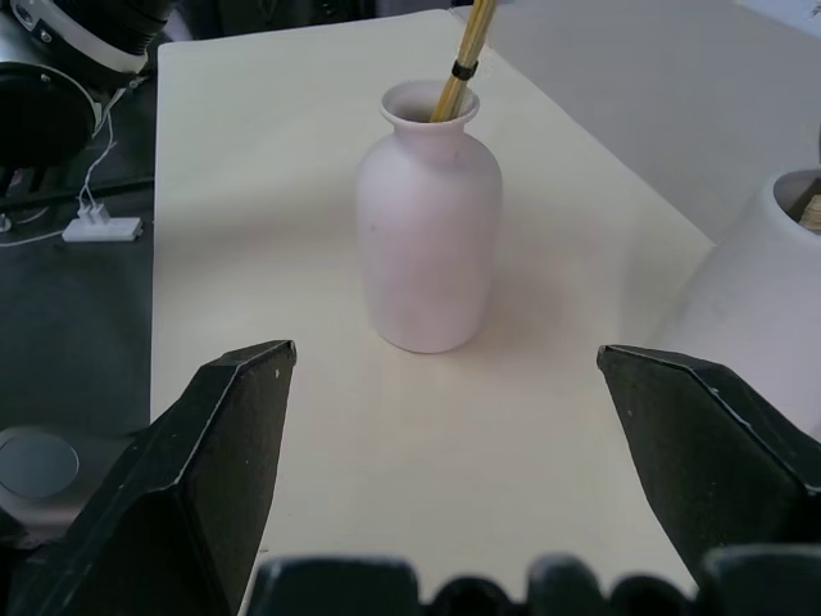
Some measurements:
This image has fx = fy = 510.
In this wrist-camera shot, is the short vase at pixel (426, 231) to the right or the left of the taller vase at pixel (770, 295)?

Left.

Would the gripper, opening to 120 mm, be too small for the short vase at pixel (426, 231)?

No.

